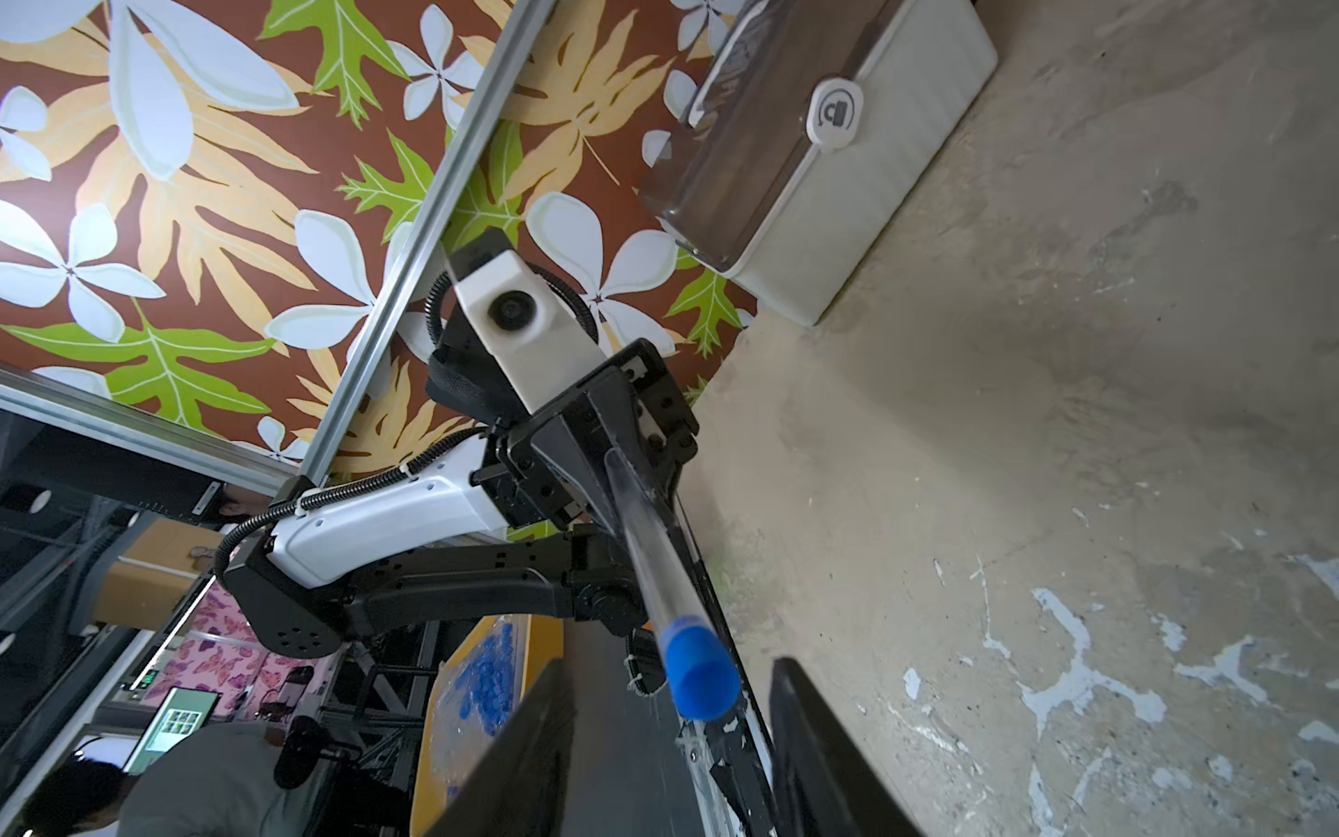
Operator: Depth reading at the blue stopper?
Options: 50mm | 88mm
Robot: 88mm
Operator: How much is the width of the blue stopper? Answer in mm.
Robot: 13mm
